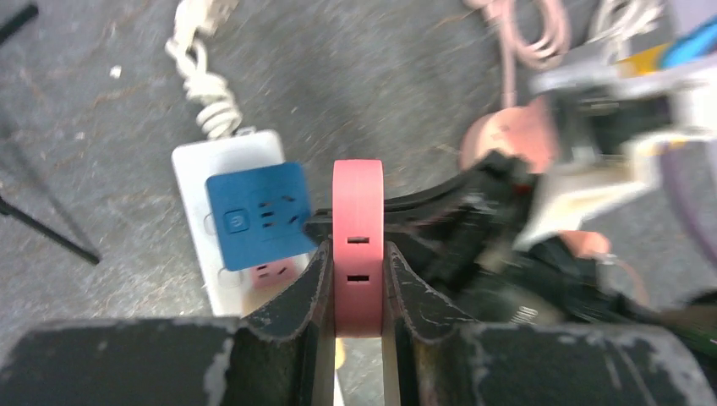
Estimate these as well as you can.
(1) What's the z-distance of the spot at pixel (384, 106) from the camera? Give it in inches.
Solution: ~13.6 inches
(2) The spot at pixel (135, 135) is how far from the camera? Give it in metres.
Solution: ~0.281 metres
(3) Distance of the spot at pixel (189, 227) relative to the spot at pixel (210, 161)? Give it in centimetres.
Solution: ~6.0 centimetres
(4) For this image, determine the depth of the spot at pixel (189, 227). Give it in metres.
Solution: ~0.293 metres
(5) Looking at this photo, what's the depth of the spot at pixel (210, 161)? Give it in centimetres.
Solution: ~27.1 centimetres
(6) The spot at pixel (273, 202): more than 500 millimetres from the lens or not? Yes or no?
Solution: no
